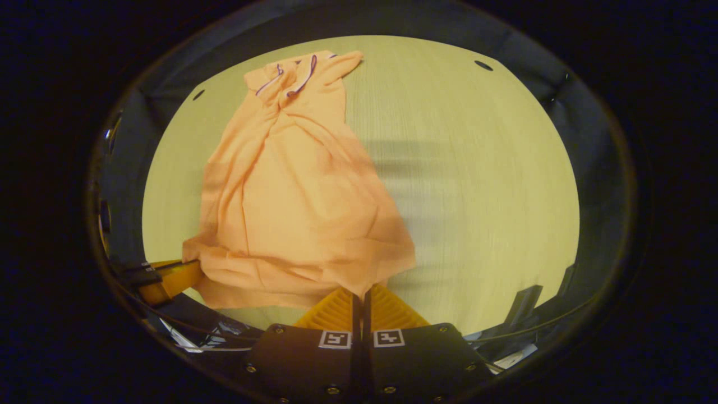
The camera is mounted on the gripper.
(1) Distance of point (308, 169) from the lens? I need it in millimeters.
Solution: Approx. 185mm
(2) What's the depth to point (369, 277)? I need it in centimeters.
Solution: Approx. 14.2cm
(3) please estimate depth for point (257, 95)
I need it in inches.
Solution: Approx. 7.0in
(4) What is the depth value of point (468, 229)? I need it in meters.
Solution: Approx. 0.167m
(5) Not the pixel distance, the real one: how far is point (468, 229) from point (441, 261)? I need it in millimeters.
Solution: Approx. 49mm
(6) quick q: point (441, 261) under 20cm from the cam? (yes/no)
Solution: Yes
